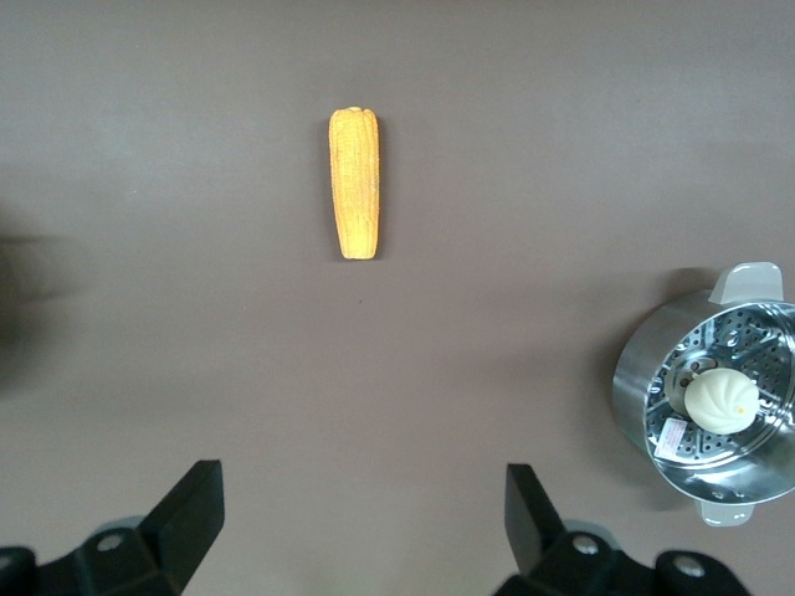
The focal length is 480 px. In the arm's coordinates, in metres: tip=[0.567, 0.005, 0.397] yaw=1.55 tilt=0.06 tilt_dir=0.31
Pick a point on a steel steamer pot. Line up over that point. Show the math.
Steel steamer pot: pixel (645, 409)
Where the gripper would land: (380, 291)
Error right in the picture: about 0.282 m
Error up in the picture: about -0.122 m
Picture right, in the arm's axes = (cos(yaw), sin(yaw)) = (cos(1.55), sin(1.55)) = (0.021, 1.000)
Picture up, in the arm's axes = (-sin(yaw), cos(yaw)) = (-1.000, 0.021)
Move = error right * picture right + error up * picture up = 0.282 * (0.021, 1.000) + (-0.122) * (-1.000, 0.021) = (0.128, 0.279) m
New position = tip + move = (0.567, 0.005) + (0.128, 0.279) = (0.695, 0.284) m
Distance to move = sqrt(0.128^2 + 0.279^2) = 0.307 m
Already lined up (within 0.02 m)? 0.307 >= 0.02, so no
